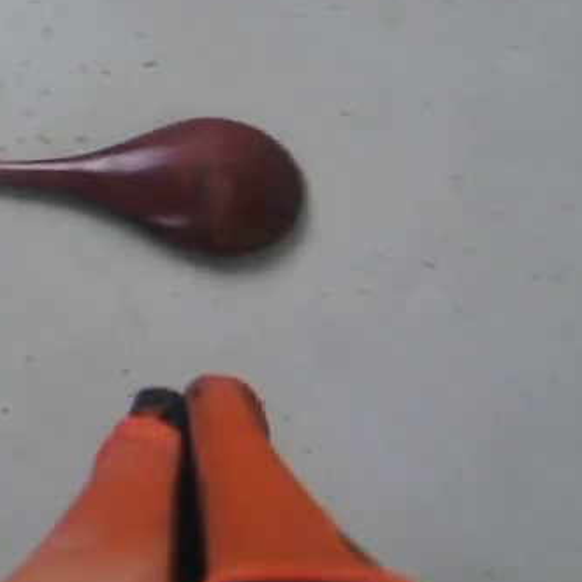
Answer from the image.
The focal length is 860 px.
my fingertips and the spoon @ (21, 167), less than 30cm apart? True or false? true
